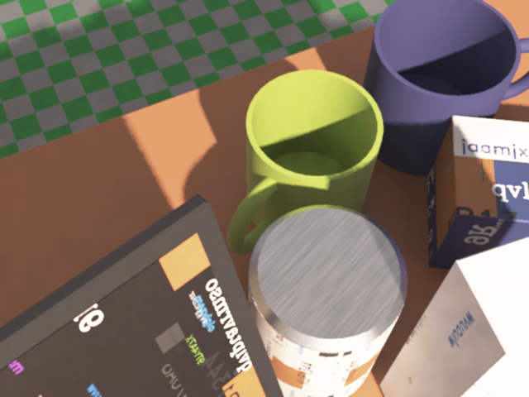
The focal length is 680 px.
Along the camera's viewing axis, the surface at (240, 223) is 37.6cm out.
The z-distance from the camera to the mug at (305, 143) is 46.7cm.
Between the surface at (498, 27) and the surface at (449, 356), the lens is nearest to the surface at (449, 356).
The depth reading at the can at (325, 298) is 30.9cm.
